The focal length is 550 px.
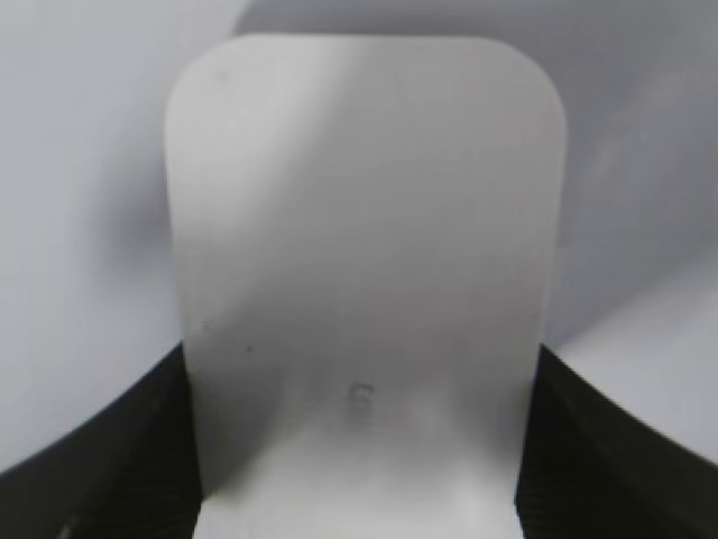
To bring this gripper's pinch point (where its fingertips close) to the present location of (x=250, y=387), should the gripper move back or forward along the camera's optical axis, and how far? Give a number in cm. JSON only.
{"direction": "back", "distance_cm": 2.3}

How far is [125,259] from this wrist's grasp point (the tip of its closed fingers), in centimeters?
6.1

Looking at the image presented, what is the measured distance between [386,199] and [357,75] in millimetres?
20

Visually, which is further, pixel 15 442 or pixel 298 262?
pixel 15 442

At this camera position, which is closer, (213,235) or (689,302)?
(213,235)

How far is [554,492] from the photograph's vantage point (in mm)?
87

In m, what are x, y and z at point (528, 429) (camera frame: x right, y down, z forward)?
(0.029, 0.032, 0.097)

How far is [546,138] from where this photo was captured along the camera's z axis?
87 mm

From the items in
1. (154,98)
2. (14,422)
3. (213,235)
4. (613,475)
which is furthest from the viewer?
(14,422)

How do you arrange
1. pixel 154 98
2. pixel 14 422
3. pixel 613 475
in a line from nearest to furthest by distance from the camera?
1. pixel 613 475
2. pixel 154 98
3. pixel 14 422

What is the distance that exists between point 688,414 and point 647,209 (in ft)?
0.19

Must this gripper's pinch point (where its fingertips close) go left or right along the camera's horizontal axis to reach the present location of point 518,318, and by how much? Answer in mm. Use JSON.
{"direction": "right", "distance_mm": 28}

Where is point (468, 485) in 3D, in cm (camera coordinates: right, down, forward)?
(2.0, 4.4, 10.4)

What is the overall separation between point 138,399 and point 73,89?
0.07 meters

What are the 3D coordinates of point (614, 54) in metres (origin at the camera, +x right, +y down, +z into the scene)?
(0.048, -0.037, 0.106)

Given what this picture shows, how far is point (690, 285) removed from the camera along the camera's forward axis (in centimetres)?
12.4

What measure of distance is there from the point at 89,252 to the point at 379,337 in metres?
0.08

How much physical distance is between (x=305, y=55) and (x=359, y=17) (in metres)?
0.03

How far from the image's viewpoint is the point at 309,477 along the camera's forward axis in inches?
4.08

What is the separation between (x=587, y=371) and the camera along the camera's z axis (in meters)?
0.14

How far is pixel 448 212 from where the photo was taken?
0.296ft

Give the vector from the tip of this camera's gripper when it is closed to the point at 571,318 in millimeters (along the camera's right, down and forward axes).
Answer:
(50, -9, 9)

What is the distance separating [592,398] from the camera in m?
0.09

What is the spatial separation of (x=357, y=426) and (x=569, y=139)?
71mm

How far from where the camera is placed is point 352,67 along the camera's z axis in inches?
3.31

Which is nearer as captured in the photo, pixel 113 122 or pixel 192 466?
pixel 192 466

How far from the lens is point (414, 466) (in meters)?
0.10
